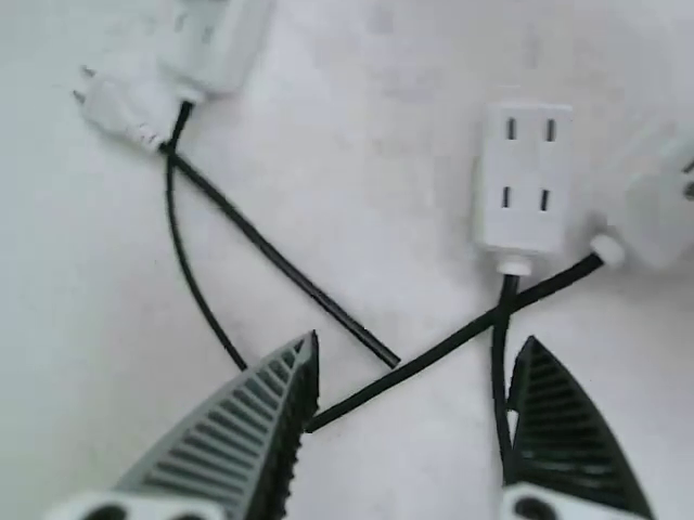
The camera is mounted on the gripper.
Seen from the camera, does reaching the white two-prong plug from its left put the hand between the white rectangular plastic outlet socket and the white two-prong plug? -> No.
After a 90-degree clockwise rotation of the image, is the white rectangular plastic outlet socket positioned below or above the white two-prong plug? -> Below.
